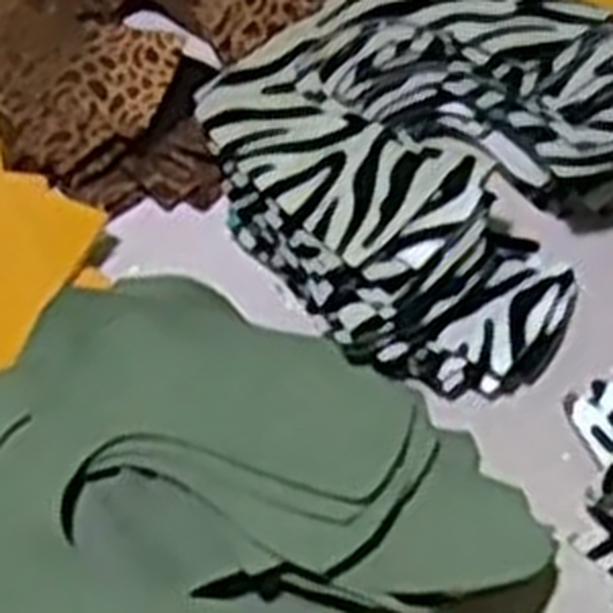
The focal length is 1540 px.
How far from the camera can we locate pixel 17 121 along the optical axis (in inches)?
27.04

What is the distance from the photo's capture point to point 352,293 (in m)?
0.589

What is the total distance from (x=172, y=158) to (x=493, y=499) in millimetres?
216

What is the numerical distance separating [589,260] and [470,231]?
0.234ft

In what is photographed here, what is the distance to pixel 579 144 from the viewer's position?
1.940ft

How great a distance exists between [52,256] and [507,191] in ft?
0.630

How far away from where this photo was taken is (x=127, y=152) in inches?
26.64

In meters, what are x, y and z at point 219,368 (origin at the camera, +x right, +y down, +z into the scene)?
(-0.032, 0.023, 0.586)

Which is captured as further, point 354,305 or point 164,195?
point 164,195

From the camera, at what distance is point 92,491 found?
0.553 meters

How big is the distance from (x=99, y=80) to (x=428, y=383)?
20.3 cm

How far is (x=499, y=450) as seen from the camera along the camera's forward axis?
0.586m

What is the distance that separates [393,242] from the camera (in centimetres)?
58.3

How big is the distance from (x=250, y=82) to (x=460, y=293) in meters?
0.138

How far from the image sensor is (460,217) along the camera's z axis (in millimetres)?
580

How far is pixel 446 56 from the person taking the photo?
25.46 inches

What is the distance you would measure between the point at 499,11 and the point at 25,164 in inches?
8.59

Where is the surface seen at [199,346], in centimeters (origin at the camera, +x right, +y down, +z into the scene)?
(-4.0, 1.5, 59.3)

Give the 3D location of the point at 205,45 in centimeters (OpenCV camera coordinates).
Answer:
(-4.7, -12.1, 71.5)
